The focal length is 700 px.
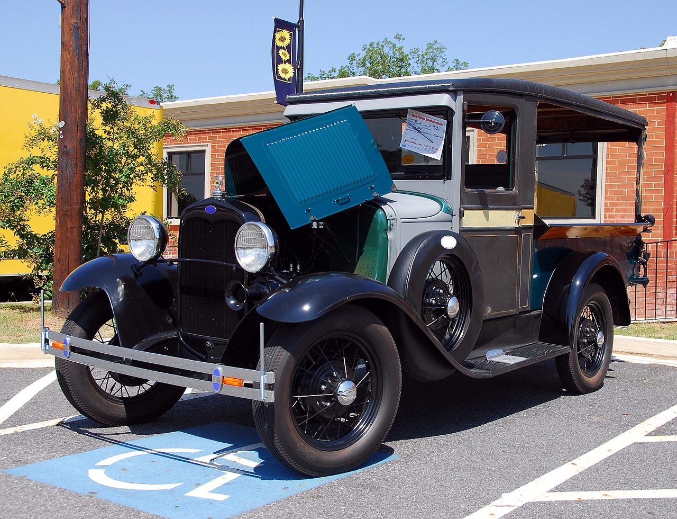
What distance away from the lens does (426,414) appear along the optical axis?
16.9 ft

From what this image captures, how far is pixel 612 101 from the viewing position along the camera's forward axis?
11.3 m

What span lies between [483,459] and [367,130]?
2.12m

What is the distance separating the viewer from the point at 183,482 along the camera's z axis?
3.66 m

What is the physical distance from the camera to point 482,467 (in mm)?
3973

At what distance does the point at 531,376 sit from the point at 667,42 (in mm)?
7922

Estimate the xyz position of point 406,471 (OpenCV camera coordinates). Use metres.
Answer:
(0.38, 1.17, 3.89)

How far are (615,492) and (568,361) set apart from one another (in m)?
2.05

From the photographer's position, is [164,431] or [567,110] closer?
[164,431]

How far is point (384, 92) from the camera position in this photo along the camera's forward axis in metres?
5.12

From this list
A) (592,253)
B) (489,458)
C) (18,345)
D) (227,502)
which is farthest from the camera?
(18,345)

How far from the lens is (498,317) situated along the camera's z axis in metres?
5.17

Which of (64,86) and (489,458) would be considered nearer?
(489,458)

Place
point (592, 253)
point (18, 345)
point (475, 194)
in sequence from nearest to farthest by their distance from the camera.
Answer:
point (475, 194) → point (592, 253) → point (18, 345)

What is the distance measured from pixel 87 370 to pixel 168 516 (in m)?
1.64

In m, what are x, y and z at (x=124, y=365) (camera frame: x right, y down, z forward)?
(-1.19, 0.59, 3.90)

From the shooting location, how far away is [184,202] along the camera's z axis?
16438 mm

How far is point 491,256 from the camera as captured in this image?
199 inches

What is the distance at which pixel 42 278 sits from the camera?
1015 cm

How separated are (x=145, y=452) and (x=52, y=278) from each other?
6.33 metres

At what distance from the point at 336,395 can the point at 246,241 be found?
979 millimetres

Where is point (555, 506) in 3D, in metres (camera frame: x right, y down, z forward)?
(1.06, 1.20, 3.43)

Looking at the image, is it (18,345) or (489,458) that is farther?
(18,345)
